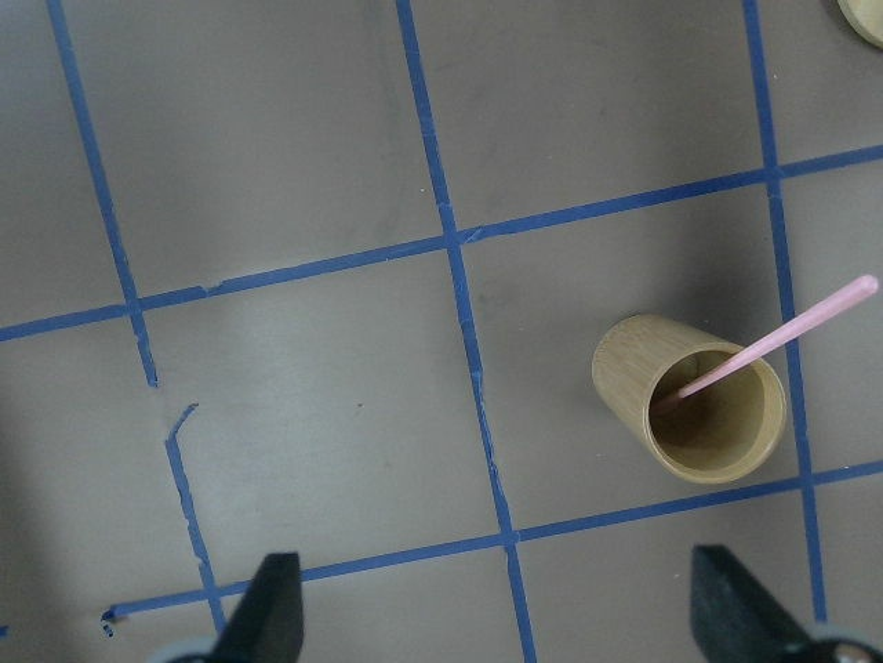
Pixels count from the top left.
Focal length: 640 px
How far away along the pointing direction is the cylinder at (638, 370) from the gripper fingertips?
About 22.7 cm.
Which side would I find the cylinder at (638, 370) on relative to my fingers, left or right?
Right.
